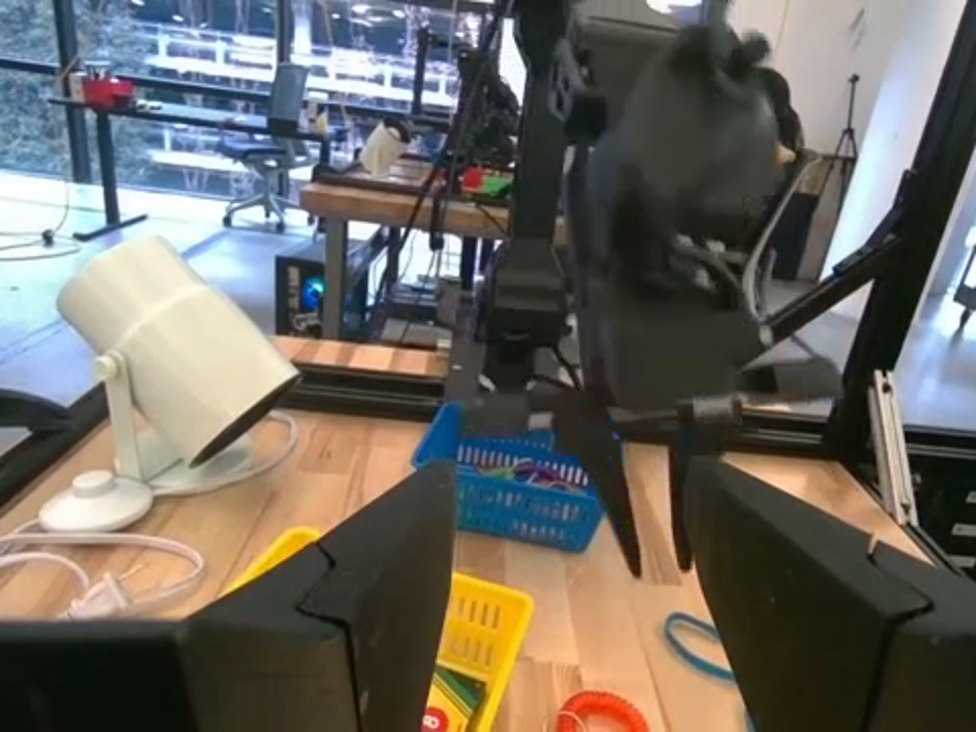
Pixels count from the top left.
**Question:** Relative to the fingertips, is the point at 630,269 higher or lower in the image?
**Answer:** higher

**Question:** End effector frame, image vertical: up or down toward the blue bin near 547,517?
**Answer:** down

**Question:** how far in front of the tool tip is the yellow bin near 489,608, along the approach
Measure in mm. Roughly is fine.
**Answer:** 203 mm

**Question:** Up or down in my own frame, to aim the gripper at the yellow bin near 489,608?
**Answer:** down

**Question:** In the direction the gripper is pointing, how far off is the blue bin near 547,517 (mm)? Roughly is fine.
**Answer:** 325 mm

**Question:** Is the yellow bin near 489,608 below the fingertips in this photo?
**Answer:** yes

